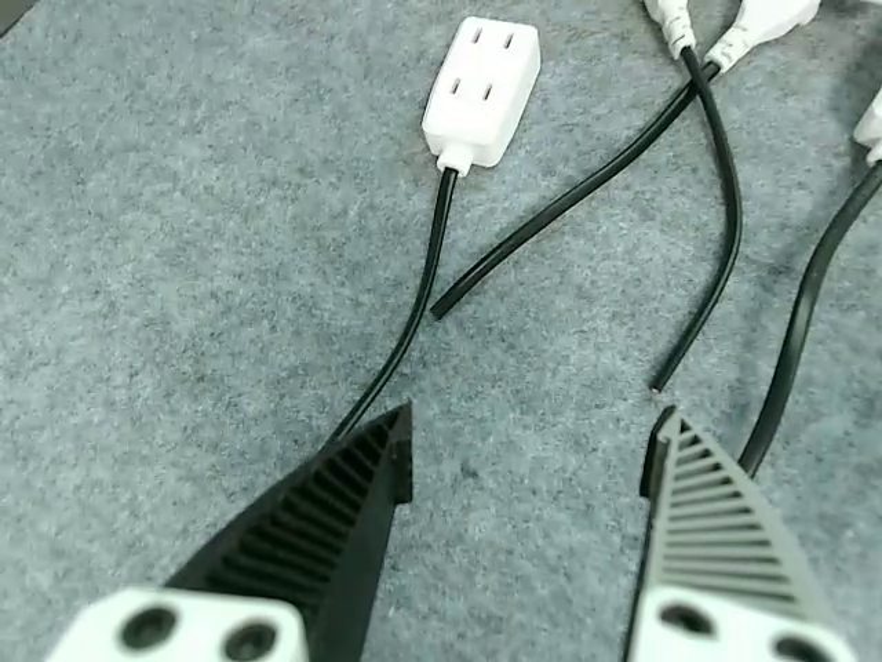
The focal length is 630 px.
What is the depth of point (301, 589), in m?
0.084
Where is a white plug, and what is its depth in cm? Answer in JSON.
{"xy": [485, 82], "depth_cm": 21.8}
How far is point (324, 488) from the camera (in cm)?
10.4
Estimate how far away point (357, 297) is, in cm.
21.1
